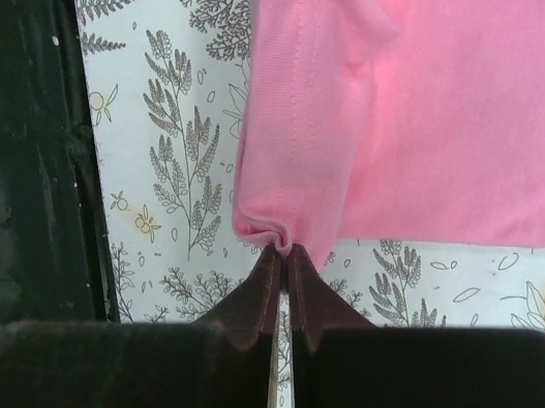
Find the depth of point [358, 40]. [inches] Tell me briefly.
Point [358, 40] appears at a camera distance of 6.6 inches.
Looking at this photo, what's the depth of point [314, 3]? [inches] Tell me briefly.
The distance from the camera to point [314, 3] is 6.5 inches.
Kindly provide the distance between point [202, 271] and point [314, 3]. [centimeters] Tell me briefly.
Measured in 3D, the distance from point [202, 271] to point [314, 3] is 13.5 centimeters.
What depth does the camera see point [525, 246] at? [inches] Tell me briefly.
The camera sees point [525, 246] at a depth of 7.1 inches.
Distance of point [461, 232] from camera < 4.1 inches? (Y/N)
N
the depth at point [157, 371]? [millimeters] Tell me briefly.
The z-distance from the camera to point [157, 371] is 32 millimeters.
